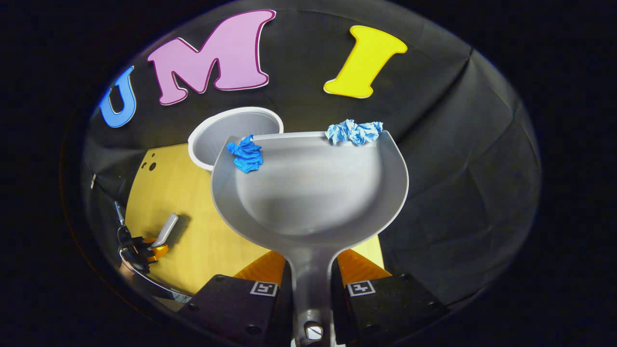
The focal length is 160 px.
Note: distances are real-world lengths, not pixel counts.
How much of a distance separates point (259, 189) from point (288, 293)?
0.130 m

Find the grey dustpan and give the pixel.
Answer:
[308, 192]

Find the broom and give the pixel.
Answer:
(167, 230)

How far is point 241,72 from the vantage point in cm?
25.3

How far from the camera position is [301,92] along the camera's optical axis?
354 millimetres

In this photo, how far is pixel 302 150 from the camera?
185 mm

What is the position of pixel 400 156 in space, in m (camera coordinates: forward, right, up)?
(0.146, 0.099, 0.025)

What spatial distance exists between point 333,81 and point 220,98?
1.033 feet

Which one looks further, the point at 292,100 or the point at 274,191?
the point at 292,100

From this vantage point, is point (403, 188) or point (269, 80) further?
point (269, 80)

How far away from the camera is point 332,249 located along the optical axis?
108 millimetres

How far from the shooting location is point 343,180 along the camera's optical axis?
17.1cm

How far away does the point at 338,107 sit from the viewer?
1.361 feet

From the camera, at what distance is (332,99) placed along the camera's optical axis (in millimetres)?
381

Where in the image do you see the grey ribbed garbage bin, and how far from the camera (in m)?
[211,140], 0.348 m

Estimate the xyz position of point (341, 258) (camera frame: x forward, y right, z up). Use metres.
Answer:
(0.100, 0.024, -0.070)

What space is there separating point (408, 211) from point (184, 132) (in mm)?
1075

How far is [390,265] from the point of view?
2.484 feet

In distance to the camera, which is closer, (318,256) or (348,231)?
(318,256)

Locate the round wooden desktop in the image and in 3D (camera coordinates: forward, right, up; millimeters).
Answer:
(192,221), at (380, -388, -167)

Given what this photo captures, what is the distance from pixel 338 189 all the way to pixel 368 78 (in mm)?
346
